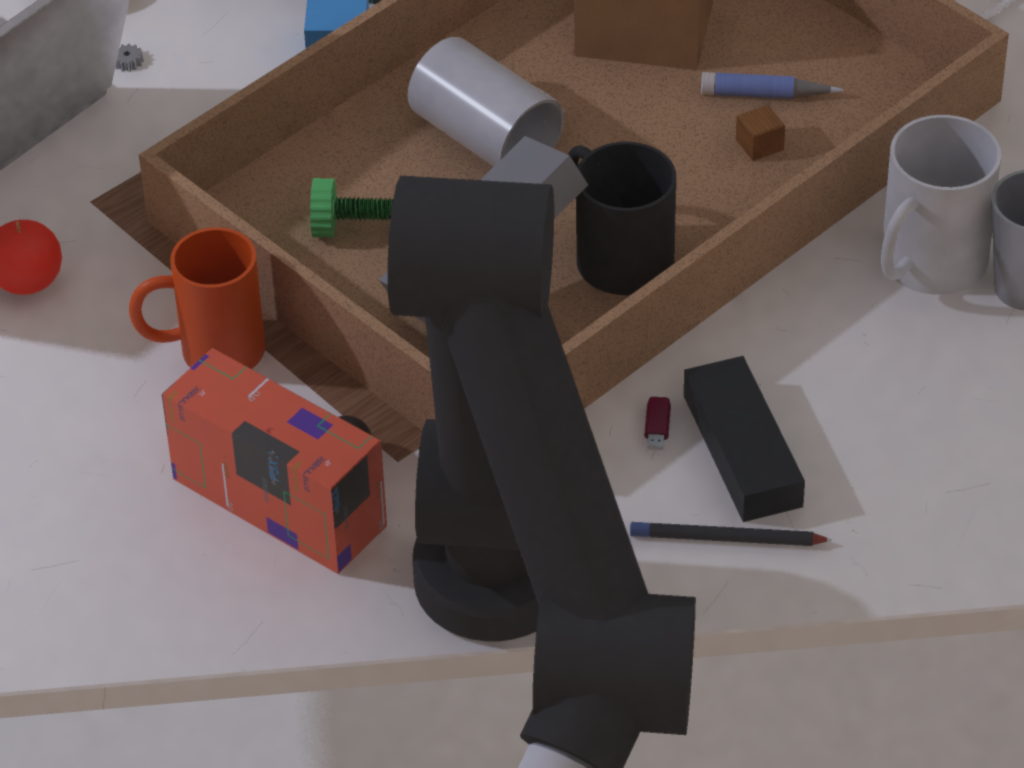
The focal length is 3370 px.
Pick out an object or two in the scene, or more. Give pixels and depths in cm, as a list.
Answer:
- mug (624,215): 261.8 cm

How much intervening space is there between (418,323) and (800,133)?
0.381 m

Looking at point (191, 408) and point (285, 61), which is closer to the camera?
point (191, 408)

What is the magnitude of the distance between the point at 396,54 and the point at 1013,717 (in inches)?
42.06

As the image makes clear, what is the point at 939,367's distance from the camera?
2.627 m

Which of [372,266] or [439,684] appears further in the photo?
[439,684]

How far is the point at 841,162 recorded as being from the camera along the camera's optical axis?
8.828 ft

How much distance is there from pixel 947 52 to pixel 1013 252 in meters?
0.283

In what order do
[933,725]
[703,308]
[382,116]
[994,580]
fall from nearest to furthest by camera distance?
[994,580]
[703,308]
[382,116]
[933,725]

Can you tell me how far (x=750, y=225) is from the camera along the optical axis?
2638mm

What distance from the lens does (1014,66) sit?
112.84 inches

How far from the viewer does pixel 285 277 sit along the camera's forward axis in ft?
8.606

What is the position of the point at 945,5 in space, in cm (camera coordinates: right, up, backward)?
(36.1, 31.5, -280.7)

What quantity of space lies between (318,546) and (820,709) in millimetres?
1123

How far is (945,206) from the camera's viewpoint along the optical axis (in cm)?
261.1

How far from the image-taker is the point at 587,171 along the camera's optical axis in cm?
266.6

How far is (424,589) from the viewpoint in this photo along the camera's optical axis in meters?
2.443

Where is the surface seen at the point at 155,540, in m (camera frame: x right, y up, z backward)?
(-0.266, -0.117, -2.520)
